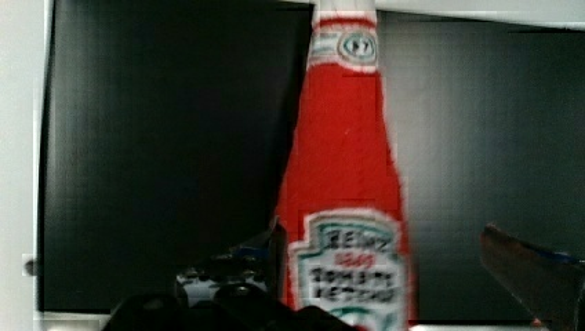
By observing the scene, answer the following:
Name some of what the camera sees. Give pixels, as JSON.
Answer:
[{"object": "ketchup", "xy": [345, 151]}]

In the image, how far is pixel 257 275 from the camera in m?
0.113

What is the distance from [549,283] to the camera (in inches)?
5.01

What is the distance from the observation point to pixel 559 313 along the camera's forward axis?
12.2cm

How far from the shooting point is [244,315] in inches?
3.67

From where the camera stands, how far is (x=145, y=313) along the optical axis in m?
0.093

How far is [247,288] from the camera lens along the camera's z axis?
0.104 metres
